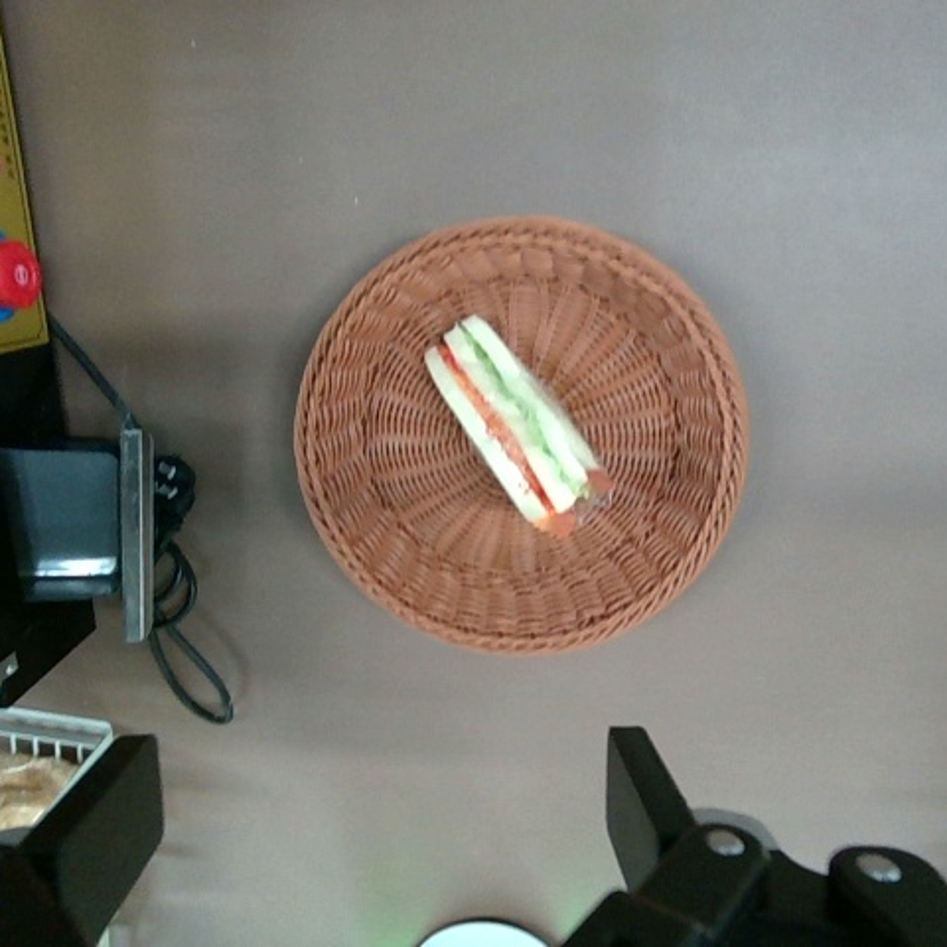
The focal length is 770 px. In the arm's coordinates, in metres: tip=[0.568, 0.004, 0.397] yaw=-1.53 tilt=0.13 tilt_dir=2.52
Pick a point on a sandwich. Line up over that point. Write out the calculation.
Sandwich: at (511, 419)
Where the gripper would land: (501, 440)
Gap right in the image ≈ 0.006 m
Gap up in the image ≈ 0.012 m
Image right, in the arm's axes = (cos(yaw), sin(yaw)) = (cos(-1.53), sin(-1.53)) = (0.041, -0.999)
Image up, in the arm's axes = (-sin(yaw), cos(yaw)) = (0.999, 0.041)
Move = gap right * image right + gap up * image up = 0.006 * (0.041, -0.999) + 0.012 * (0.999, 0.041) = (0.012, -0.006) m
New position = tip + move = (0.568, 0.004) + (0.012, -0.006) = (0.580, -0.002) m
Length of the move = sqrt(0.012^2 + (-0.006)^2) = 0.013 m
Lined up already (within 0.02 m)? 0.013 < 0.02, so yes
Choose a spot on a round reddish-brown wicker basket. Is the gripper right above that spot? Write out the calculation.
Round reddish-brown wicker basket: at (365, 513)
Where the gripper would land: (501, 440)
Gap right in the image ≈ -0.101 m
Gap up in the image ≈ -0.069 m
Image right, in the arm's axes = (cos(yaw), sin(yaw)) = (cos(-1.53), sin(-1.53)) = (0.041, -0.999)
Image up, in the arm's axes = (-sin(yaw), cos(yaw)) = (0.999, 0.041)
Move = gap right * image right + gap up * image up = -0.101 * (0.041, -0.999) + (-0.069) * (0.999, 0.041) = (-0.073, 0.098) m
New position = tip + move = (0.568, 0.004) + (-0.073, 0.098) = (0.495, 0.102) m
Length of the move = sqrt((-0.073)^2 + 0.098^2) = 0.122 m
Lined up (within 0.02 m)? 0.122 >= 0.02, so no
